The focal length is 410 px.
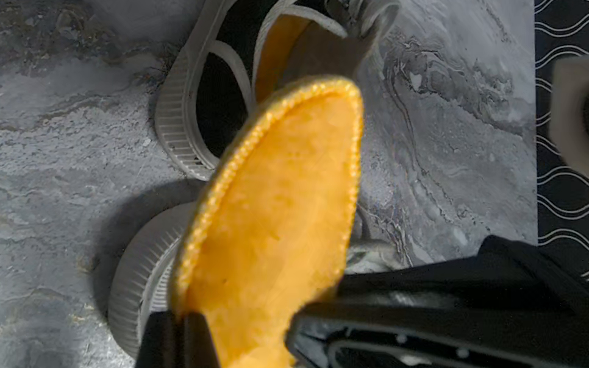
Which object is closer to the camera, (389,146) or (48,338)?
(48,338)

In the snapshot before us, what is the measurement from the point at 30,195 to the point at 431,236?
40.8 centimetres

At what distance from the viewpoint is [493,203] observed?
0.59 metres

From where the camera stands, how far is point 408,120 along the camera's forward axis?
0.46 metres

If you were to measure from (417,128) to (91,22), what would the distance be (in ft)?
1.16

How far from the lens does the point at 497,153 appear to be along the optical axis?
596mm

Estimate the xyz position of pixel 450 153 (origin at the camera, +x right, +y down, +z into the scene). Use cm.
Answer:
(16.4, -3.8, 51.9)

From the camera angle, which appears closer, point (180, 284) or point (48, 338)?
point (180, 284)

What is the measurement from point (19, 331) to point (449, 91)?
1.557 ft

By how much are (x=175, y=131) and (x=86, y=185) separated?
2.45 inches

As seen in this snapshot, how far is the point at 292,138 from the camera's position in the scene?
0.384 feet

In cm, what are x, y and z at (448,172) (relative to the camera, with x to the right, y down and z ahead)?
(16.0, -1.8, 51.8)

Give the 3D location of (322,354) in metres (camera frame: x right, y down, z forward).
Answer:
(0.007, 0.056, 0.169)

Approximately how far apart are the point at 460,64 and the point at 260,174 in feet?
1.55

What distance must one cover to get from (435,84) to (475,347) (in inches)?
14.96

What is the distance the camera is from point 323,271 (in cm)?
15.9

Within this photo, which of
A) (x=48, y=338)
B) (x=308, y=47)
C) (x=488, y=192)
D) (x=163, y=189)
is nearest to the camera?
(x=48, y=338)

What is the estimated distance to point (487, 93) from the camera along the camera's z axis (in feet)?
1.88

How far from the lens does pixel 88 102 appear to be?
222 millimetres

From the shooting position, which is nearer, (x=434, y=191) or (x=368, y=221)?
(x=368, y=221)

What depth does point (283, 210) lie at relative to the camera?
0.13 metres

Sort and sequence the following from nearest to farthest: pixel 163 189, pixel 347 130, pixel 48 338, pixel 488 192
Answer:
pixel 347 130 < pixel 48 338 < pixel 163 189 < pixel 488 192

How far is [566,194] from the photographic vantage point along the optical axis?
0.70 meters
